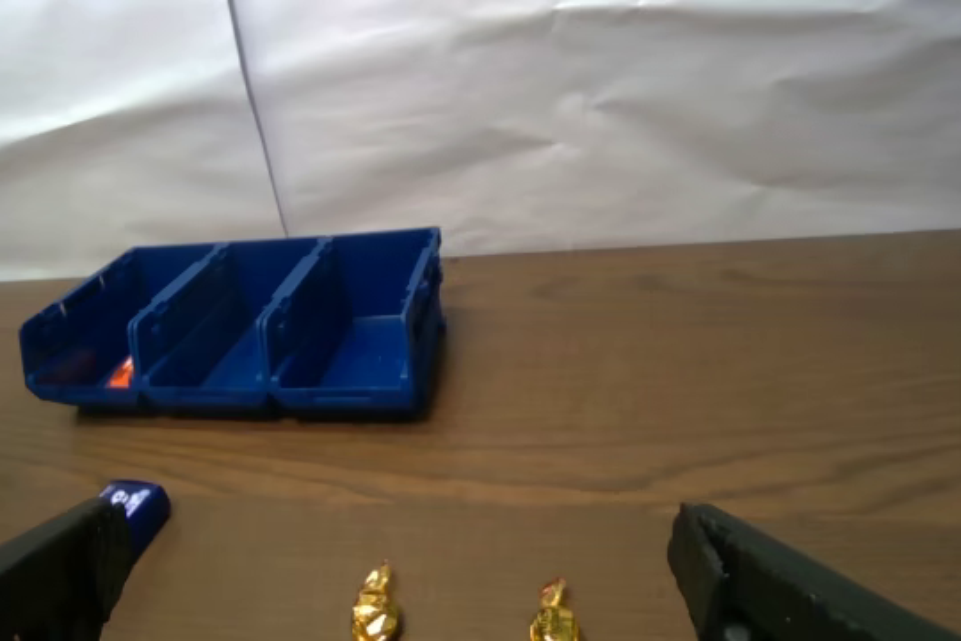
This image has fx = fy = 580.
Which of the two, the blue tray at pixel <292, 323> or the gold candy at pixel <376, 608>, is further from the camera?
The blue tray
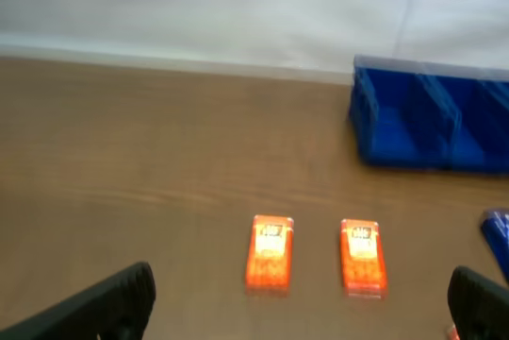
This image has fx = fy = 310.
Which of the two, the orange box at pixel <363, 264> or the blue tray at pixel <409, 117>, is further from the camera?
The blue tray
